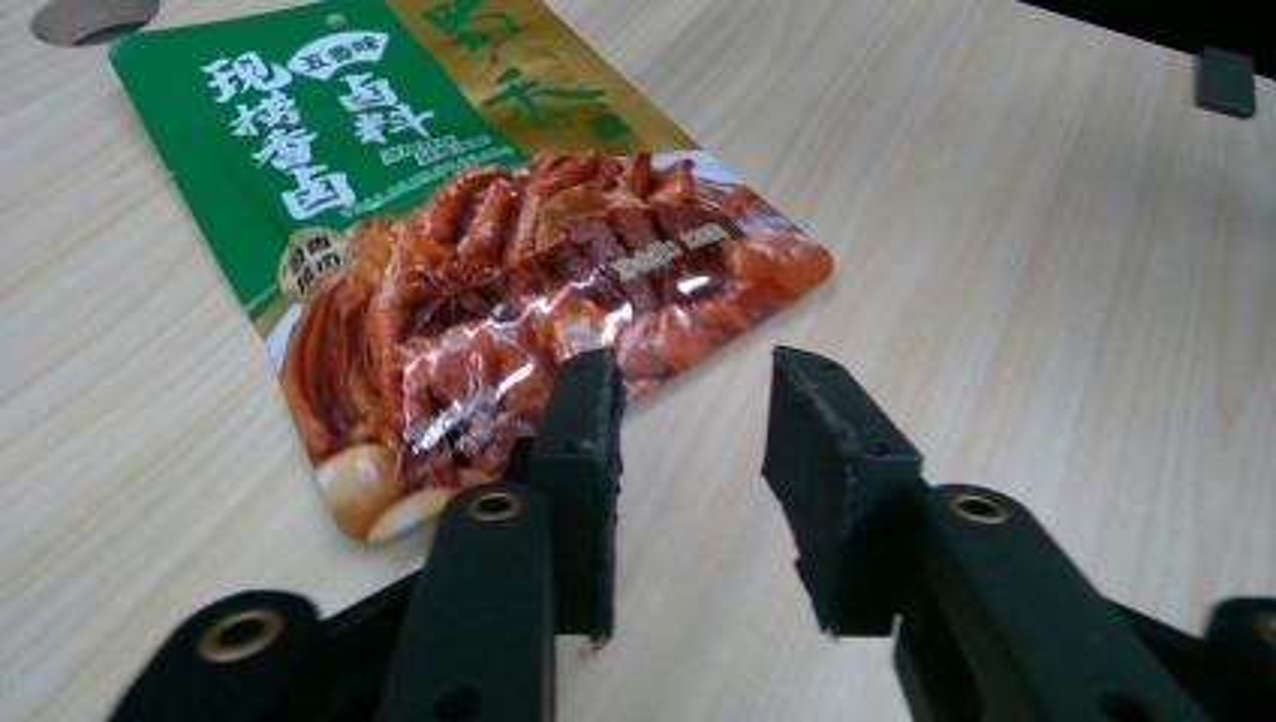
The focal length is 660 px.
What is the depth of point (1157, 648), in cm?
6.1
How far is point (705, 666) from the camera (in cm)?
15.0
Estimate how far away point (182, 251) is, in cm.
21.0
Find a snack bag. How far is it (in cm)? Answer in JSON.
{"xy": [467, 218], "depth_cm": 20.8}
